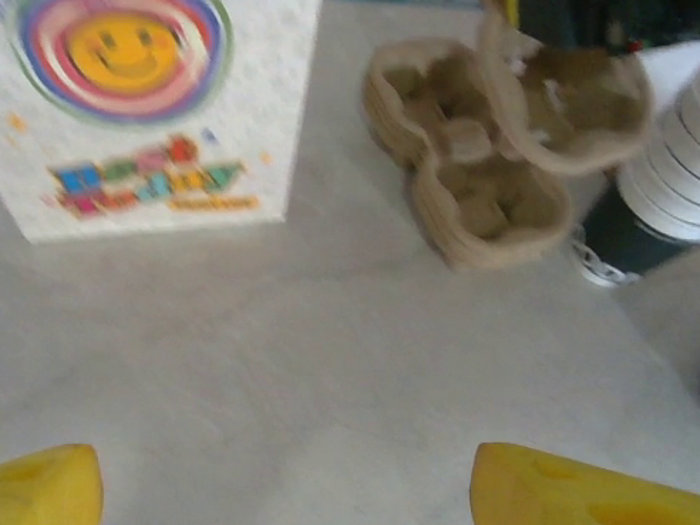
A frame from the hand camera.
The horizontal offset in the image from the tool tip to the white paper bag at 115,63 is 90 millimeters left.
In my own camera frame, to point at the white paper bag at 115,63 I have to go up.
